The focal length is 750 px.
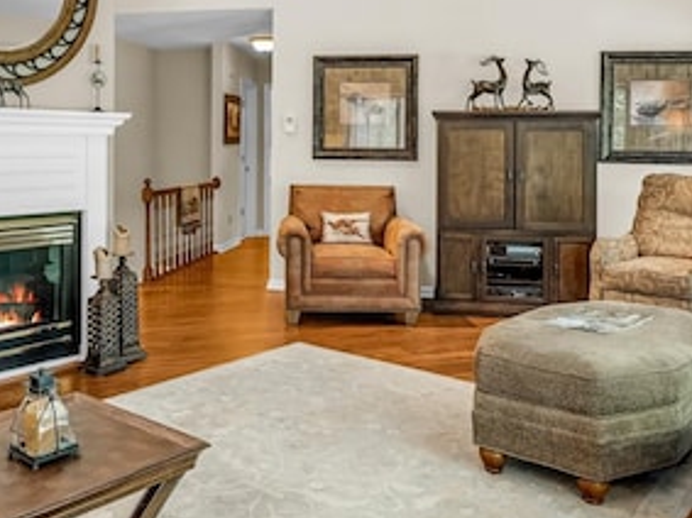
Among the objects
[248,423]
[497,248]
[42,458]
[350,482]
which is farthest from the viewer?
[497,248]

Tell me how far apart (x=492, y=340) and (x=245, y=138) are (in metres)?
7.11

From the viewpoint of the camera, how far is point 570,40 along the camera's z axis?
5.76m

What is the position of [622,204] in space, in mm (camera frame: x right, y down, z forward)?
(2116, -451, 5936)

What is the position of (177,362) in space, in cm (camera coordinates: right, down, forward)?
(-95, 56, 429)

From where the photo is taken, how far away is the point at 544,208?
546 centimetres

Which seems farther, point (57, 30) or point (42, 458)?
point (57, 30)

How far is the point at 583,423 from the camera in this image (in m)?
2.69

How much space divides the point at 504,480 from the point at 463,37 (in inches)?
154

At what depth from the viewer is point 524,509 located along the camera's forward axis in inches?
106

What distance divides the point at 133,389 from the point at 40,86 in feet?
5.58

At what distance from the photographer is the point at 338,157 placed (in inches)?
239

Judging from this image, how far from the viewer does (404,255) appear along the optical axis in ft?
16.8

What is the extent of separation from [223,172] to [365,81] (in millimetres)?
3016

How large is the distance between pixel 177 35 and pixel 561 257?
4.09 m

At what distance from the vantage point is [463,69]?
19.3ft

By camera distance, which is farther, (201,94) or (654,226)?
(201,94)

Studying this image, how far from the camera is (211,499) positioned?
8.82 ft

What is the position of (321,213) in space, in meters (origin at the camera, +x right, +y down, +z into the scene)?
(-0.19, -0.36, 5.72)

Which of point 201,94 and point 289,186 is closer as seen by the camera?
point 289,186

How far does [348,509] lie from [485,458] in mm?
596

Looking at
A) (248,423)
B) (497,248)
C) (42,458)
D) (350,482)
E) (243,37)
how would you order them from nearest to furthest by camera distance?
(42,458) → (350,482) → (248,423) → (497,248) → (243,37)

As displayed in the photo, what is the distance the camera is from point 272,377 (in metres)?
4.02
